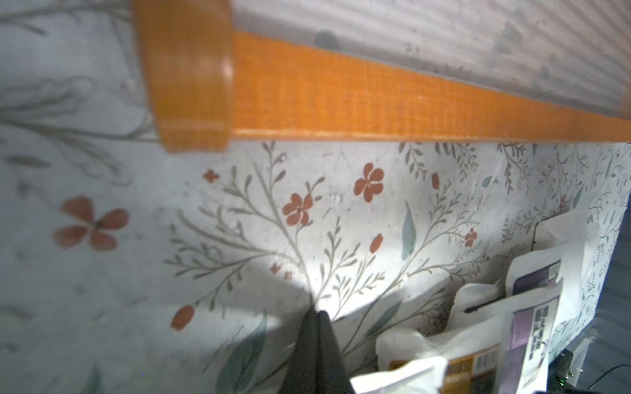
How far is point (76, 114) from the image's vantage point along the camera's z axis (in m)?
0.052

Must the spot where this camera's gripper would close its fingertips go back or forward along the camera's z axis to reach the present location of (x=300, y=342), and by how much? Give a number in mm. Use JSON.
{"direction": "back", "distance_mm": 21}

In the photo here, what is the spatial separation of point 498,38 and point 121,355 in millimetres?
215

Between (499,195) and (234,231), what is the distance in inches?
7.34

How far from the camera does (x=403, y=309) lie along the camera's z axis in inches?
5.15

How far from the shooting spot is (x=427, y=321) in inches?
5.75

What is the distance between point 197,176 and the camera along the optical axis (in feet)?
0.217

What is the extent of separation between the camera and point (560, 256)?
0.200 metres

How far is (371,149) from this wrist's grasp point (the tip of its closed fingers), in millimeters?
74

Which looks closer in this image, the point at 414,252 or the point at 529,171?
the point at 414,252

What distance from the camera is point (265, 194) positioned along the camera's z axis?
0.077 m

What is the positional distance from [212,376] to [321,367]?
0.147 ft

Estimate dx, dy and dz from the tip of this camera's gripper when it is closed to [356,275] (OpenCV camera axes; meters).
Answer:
(0.020, -0.015, 0.011)

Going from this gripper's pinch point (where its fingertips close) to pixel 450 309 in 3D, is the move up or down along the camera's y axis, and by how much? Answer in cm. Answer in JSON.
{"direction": "down", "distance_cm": 2.6}

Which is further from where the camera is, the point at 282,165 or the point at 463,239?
the point at 463,239

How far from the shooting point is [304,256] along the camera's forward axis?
3.55 inches

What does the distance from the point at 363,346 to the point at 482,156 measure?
0.430 ft

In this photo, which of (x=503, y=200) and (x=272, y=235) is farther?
(x=503, y=200)

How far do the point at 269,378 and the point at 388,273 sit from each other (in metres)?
0.071

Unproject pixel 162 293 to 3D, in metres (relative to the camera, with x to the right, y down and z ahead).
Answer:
(-0.047, 0.028, 0.067)

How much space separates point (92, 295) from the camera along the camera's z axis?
59 mm

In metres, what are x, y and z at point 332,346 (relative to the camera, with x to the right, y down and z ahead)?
(0.006, 0.046, 0.072)

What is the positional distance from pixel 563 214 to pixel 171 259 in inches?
13.30

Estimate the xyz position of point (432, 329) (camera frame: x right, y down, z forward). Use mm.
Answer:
(81, 86, 152)

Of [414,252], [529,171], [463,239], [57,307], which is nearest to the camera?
[57,307]

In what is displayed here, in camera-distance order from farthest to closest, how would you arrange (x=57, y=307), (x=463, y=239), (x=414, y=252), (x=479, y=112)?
(x=463, y=239) > (x=414, y=252) > (x=479, y=112) > (x=57, y=307)

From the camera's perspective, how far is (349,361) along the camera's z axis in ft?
0.379
